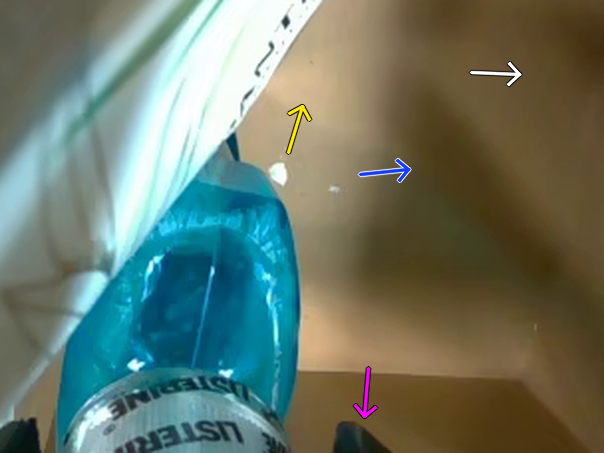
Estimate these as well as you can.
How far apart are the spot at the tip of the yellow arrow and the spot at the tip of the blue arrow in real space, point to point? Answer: Measured in 3D, the distance from the spot at the tip of the yellow arrow to the spot at the tip of the blue arrow is 45 millimeters.
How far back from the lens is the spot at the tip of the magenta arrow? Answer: From where the picture was taken, the spot at the tip of the magenta arrow is about 241 millimeters away.
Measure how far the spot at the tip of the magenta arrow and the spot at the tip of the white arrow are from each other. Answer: Measured point to point, the spot at the tip of the magenta arrow and the spot at the tip of the white arrow are 131 millimeters apart.
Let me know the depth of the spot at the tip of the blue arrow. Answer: Judging by eye, the spot at the tip of the blue arrow is 239 millimeters from the camera.
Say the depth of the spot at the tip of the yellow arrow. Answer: The distance between the lens and the spot at the tip of the yellow arrow is 225 millimeters.
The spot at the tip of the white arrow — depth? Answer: The photo places the spot at the tip of the white arrow at a depth of 235 millimeters.
